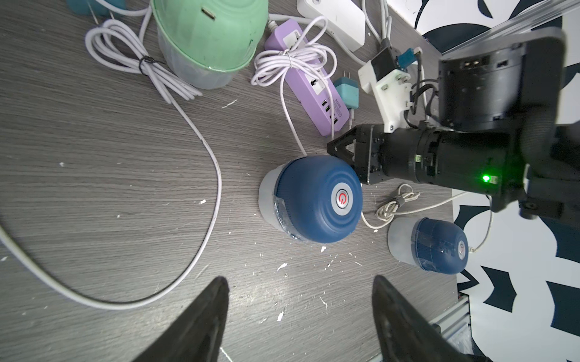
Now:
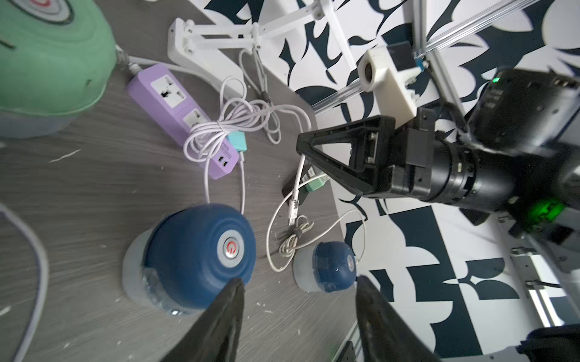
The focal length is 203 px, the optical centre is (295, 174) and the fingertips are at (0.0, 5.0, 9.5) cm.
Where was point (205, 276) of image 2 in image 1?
[320, 216]
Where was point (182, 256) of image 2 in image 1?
[304, 195]
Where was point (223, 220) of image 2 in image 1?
[338, 173]
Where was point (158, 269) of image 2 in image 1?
[285, 200]
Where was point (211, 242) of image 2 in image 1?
[327, 189]
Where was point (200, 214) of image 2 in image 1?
[319, 163]
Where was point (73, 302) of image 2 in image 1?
[232, 207]
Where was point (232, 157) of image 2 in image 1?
[342, 115]
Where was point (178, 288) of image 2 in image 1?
[298, 218]
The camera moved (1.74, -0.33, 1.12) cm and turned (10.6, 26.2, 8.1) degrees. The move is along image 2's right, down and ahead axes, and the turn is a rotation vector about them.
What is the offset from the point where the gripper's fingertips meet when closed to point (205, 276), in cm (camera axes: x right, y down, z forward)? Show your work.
Same point in image 1: (320, 216)
Lens distortion: small
Without the rotation = (320, 216) rotated by (-10.6, -26.2, -8.1) degrees = (233, 263)
Disparity in x = 233 - 205 = 28 px
Pixels from centre = 233 - 295 = -62 px
Depth = (focal length * move right - pixels from centre * move ahead) / disparity = (203 * 1.74 - (-62) * 1.12) / 28 = (353.22 - (-69.44)) / 28 = 422.66 / 28 = 15.1 cm
Right of the camera ≈ -6.7 cm
Down from the camera ≈ 7.1 cm
Offset = (right, down, depth) - fingertips = (-6.7, 7.1, 15.1) - (0.0, 5.0, 9.5) = (-6.7, 2.1, 5.6) cm
Between the fingers? no
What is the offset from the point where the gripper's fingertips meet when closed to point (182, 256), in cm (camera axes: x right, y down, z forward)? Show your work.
Same point in image 1: (304, 195)
Lens distortion: small
Without the rotation = (304, 195) rotated by (-10.6, -26.2, -8.1) degrees = (211, 244)
Disparity in x = 211 - 182 = 29 px
Pixels from centre = 211 - 295 = -84 px
Depth = (focal length * move right - pixels from centre * move ahead) / disparity = (203 * 1.74 - (-84) * 1.12) / 29 = (353.22 - (-94.08)) / 29 = 447.3 / 29 = 15.4 cm
Right of the camera ≈ -8.6 cm
Down from the camera ≈ 5.9 cm
Offset = (right, down, depth) - fingertips = (-8.6, 5.9, 15.4) - (0.0, 5.0, 9.5) = (-8.6, 0.9, 5.9) cm
Between the fingers? no
